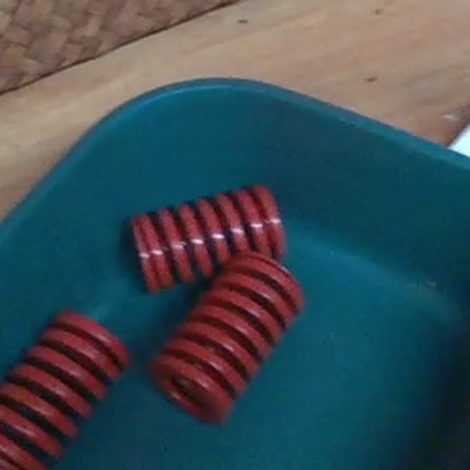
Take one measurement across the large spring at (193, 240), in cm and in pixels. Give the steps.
Real size ≈ 5.2 cm
Edge pixels: (137, 255), (280, 218)
Size in pixels = √((280 − 137)² + (255 − 218)²) = 148 px
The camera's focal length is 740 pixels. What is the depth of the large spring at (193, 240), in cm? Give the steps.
Distance = focal length × real size ÷ size in pixels = 740 × 5.2 ÷ 148 = 26.0 cm
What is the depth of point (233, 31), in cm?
38.1
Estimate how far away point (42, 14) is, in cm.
32.8
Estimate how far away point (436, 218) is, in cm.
24.6
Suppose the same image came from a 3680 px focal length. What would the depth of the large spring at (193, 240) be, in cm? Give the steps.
Distance = focal length × real size ÷ size in pixels = 3680 × 5.2 ÷ 148 = 129.3 cm
